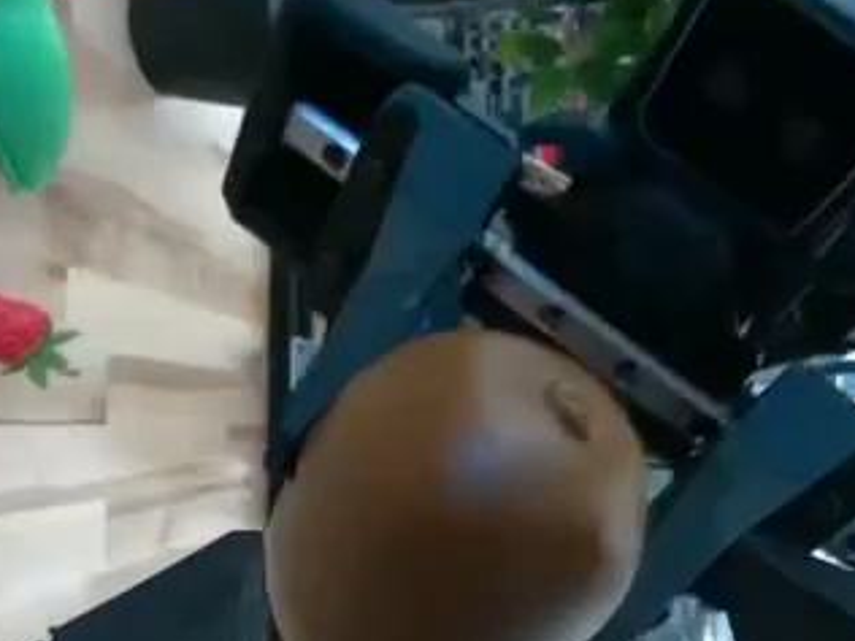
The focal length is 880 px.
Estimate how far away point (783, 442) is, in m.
0.161
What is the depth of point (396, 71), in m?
0.184
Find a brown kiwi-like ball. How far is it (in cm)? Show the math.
Position in the image: (453, 539)
Opposite edges: (319, 428), (594, 634)
Size in pixels = √((594 - 319)² + (634 - 428)²) = 344 px
Actual size ≈ 4.7 cm
Distance from the camera = focal length × actual size / size in pixels = 880 × 4.7 / 344 = 12.0 cm
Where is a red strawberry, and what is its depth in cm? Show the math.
Position in the image: (14, 331)
Opposite edges: (8, 368), (36, 306)
Size in pixels = √((36 - 8)² + (368 - 306)²) = 68 px
Actual size ≈ 3.2 cm
Distance from the camera = focal length × actual size / size in pixels = 880 × 3.2 / 68 = 41.4 cm
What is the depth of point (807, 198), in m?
0.174
